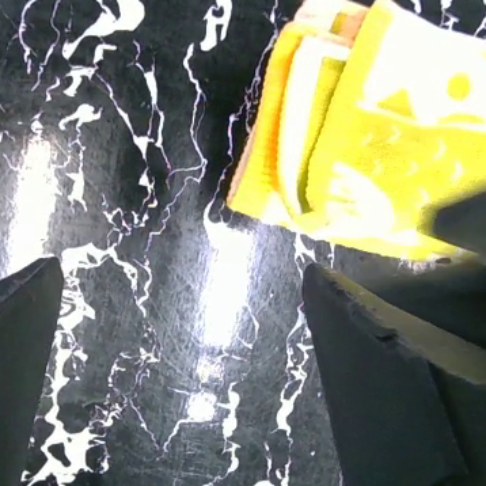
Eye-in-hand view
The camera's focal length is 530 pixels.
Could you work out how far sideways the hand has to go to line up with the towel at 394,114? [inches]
4.3 inches right.
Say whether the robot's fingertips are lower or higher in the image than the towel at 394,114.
Lower.
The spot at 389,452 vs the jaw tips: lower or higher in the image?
Lower.
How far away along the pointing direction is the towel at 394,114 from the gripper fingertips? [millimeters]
139 millimeters.
